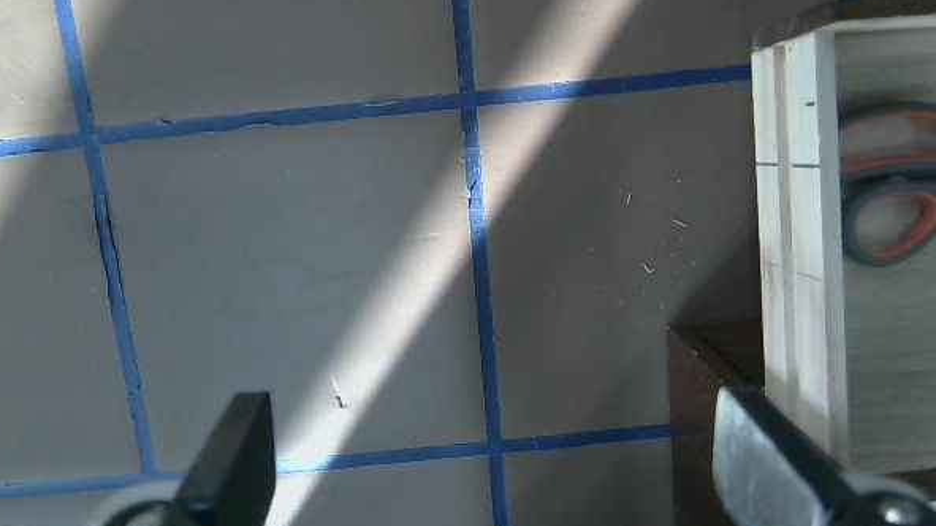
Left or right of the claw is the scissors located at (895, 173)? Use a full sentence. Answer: The lateral correction needed for the scissors located at (895, 173) is to the right.
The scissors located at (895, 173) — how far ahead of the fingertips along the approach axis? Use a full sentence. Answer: Along where the gripper points, the separation between its tips and the scissors located at (895, 173) is 20.3 cm.
